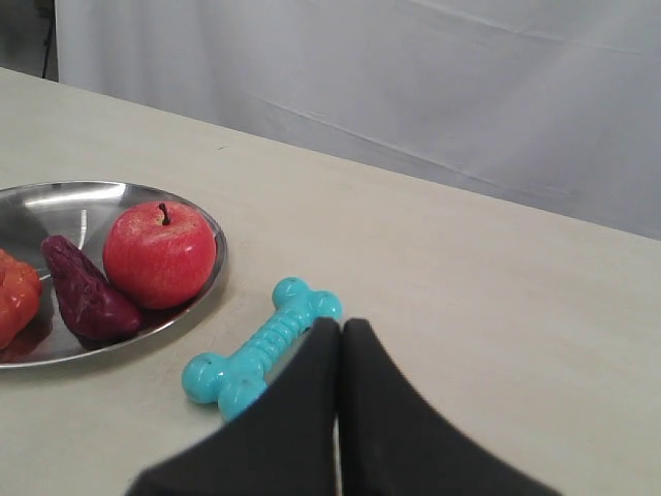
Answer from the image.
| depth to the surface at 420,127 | 1041mm. |
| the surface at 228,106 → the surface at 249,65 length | 109mm. |
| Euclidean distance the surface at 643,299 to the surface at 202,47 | 951mm. |
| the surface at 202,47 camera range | 1101mm. |
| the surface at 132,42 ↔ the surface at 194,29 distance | 166mm. |
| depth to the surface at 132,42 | 1150mm. |
